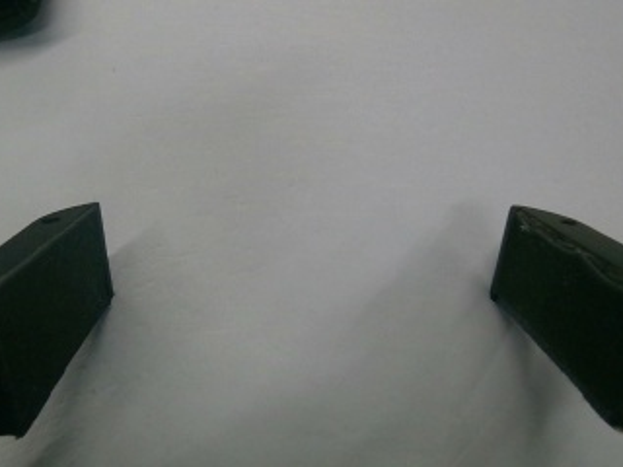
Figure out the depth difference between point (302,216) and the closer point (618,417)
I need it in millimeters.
42
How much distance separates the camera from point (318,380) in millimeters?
92
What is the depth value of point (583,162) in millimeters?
125
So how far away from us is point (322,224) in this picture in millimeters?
108
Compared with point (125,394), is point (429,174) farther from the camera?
yes
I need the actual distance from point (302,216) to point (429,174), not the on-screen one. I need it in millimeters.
37
